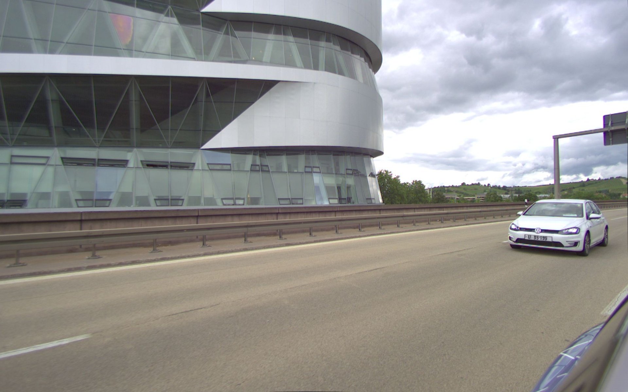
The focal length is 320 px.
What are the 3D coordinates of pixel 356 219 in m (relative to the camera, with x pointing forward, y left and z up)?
(12.84, -1.84, -1.02)

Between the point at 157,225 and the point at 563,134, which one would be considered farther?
the point at 563,134

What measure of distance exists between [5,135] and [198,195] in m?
15.7

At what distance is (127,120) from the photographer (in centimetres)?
2991

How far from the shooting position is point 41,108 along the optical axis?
2695cm

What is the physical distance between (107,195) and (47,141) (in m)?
6.50

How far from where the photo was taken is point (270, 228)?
10.3 metres

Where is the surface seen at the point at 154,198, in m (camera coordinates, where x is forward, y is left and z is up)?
(30.11, 14.42, -0.54)

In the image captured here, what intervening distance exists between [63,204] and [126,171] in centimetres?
548

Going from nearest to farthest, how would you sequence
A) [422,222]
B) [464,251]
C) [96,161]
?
[464,251] < [422,222] < [96,161]

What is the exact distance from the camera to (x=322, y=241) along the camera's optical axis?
34.5 ft

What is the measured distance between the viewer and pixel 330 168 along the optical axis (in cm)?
3870

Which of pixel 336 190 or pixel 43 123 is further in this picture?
pixel 336 190

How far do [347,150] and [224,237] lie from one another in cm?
3227

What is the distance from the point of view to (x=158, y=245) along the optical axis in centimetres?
913

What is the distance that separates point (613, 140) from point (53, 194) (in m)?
50.0

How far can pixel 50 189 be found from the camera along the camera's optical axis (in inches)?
1085

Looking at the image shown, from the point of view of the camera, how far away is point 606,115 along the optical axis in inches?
1194

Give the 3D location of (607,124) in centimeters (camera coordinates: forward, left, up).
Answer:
(3024, -2768, 611)

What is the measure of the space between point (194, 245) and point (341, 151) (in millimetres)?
32895

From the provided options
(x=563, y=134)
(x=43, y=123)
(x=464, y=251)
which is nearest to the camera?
(x=464, y=251)

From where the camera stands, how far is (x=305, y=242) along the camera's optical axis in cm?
1037

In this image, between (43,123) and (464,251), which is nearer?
(464,251)
